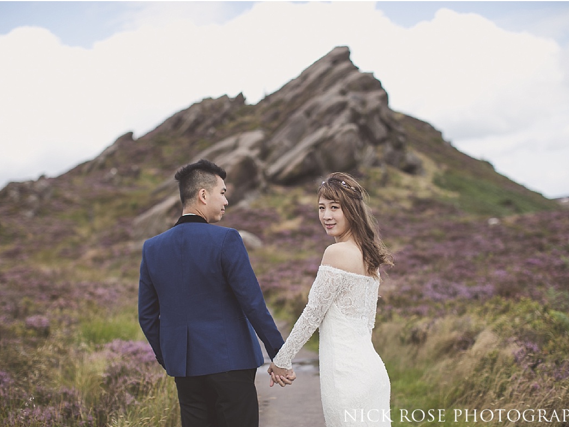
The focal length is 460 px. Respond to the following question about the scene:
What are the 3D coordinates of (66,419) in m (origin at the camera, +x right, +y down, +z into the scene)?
(-2.12, 1.99, 4.43)

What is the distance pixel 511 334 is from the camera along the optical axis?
6271 millimetres

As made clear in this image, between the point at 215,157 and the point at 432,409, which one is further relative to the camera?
the point at 215,157

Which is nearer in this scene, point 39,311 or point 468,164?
point 39,311

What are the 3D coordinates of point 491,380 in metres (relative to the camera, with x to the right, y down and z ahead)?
(2.34, 1.89, 5.14)

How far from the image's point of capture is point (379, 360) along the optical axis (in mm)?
3054

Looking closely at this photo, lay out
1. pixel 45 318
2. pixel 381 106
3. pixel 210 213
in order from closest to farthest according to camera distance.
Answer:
pixel 210 213
pixel 45 318
pixel 381 106

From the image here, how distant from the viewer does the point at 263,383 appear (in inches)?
248

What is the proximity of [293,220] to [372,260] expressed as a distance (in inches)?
935

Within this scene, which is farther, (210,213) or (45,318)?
(45,318)

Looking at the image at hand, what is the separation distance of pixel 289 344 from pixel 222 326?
47cm

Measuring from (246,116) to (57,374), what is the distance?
180 ft

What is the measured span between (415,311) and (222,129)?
48542 mm

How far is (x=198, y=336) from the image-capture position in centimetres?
298

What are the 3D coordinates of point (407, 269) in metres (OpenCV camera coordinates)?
(3.54, 1.61, 13.13)

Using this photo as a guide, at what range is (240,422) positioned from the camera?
116 inches

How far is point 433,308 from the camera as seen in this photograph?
8.37 metres

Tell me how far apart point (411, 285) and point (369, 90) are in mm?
39641

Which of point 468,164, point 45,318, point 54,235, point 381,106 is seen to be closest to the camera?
point 45,318

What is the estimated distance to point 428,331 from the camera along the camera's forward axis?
6.92 meters

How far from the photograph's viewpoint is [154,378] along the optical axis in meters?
4.99

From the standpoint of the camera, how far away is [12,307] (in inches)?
376

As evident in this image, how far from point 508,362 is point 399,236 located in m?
16.3
